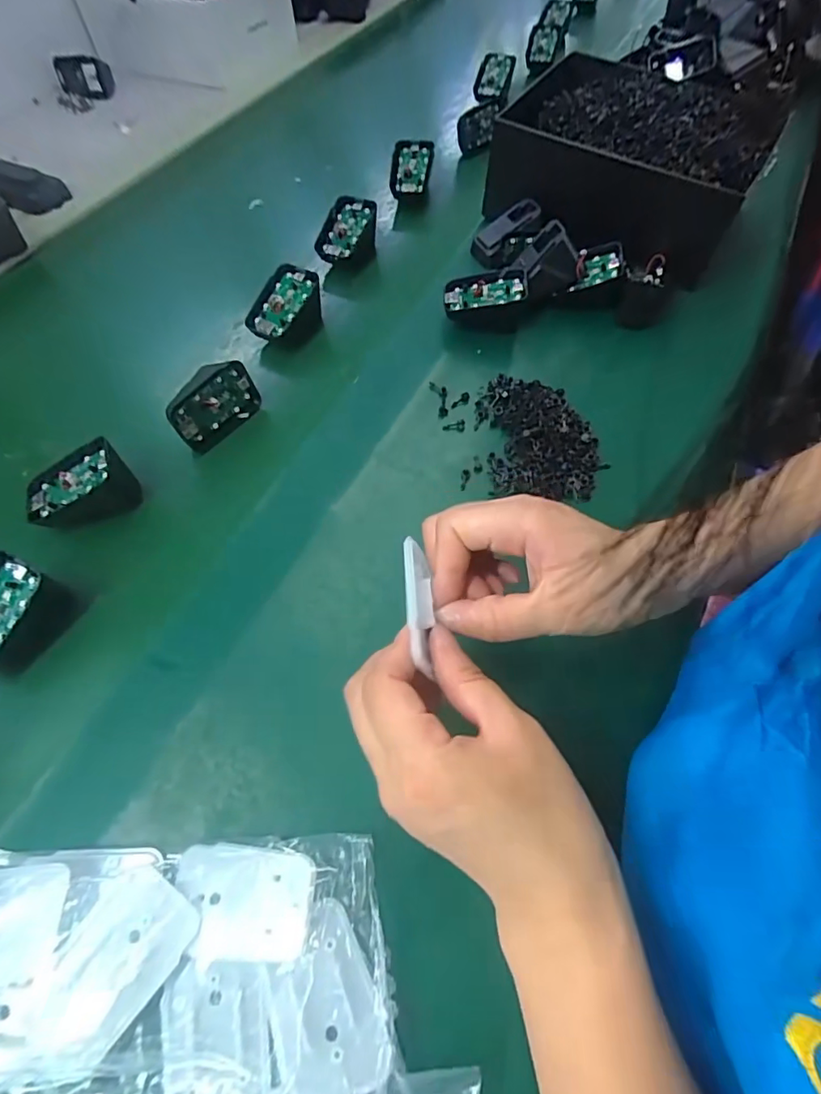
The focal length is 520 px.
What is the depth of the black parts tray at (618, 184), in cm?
50.5
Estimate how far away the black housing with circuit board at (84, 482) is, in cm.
36.2
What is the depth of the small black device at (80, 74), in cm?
70.7
